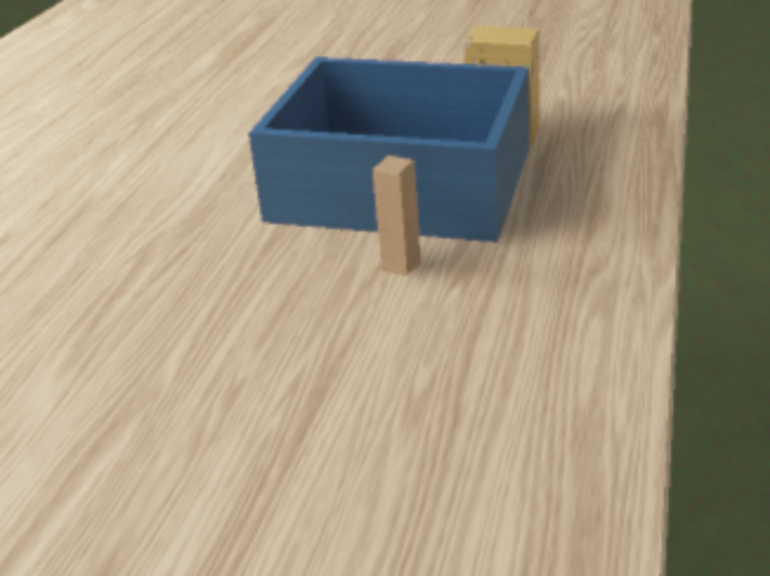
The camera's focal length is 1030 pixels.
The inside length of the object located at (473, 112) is 0.132 metres.
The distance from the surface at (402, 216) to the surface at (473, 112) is 0.154 metres.
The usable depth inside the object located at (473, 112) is 0.054 metres.
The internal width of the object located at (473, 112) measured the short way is 0.104 metres.
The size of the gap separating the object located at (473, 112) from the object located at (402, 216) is 0.023 metres.
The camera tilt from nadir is 55 degrees.
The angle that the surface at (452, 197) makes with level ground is 90 degrees.
